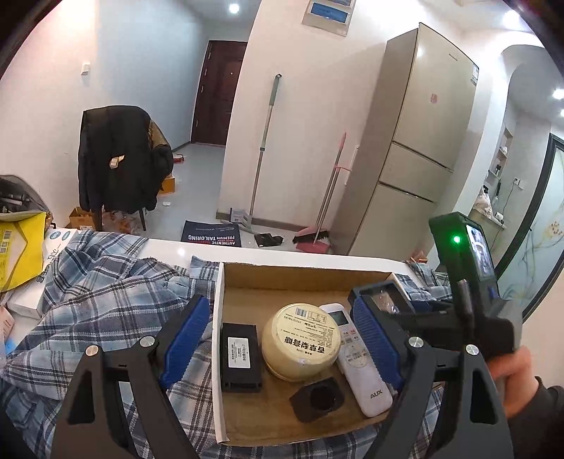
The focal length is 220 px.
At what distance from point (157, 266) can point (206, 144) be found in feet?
13.586

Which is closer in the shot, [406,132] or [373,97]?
[406,132]

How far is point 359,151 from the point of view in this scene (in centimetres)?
138.4

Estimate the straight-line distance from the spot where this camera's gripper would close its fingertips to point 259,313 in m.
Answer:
0.111

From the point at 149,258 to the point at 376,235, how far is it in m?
1.287

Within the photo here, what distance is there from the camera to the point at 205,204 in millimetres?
1851

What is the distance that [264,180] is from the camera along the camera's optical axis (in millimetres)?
1545

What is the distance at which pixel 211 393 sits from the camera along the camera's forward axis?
14.9 centimetres

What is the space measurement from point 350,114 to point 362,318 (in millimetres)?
1548

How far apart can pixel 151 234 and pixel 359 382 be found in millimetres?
1562

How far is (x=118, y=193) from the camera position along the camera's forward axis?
972 millimetres

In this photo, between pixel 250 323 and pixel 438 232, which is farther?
pixel 250 323

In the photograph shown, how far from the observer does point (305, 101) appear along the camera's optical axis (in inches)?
48.75

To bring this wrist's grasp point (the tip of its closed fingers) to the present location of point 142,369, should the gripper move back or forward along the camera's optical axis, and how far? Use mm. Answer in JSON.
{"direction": "back", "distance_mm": 75}

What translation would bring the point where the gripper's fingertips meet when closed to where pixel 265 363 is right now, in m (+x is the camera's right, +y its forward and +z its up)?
(-0.015, 0.051, -0.084)

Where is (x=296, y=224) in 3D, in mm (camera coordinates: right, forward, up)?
(120, 1757, 114)

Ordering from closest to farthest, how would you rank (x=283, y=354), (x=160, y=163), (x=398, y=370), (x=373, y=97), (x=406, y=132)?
(x=398, y=370) < (x=283, y=354) < (x=406, y=132) < (x=160, y=163) < (x=373, y=97)

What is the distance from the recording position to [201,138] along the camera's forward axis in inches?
144.14

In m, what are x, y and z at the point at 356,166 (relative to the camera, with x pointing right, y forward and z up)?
(0.531, 1.419, 0.511)

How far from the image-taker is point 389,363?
0.069 m

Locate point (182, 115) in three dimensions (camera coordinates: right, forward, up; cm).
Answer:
(-166.9, 293.3, 204.7)

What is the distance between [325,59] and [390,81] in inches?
17.95

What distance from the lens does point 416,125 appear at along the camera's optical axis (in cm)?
88.3

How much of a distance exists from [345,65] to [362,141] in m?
0.575

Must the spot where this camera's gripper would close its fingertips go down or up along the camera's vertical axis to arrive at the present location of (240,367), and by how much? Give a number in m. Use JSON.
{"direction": "down", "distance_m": 0.075}

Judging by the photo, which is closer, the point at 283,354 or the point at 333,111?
the point at 283,354

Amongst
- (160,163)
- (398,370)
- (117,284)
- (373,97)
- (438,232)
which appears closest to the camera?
(398,370)
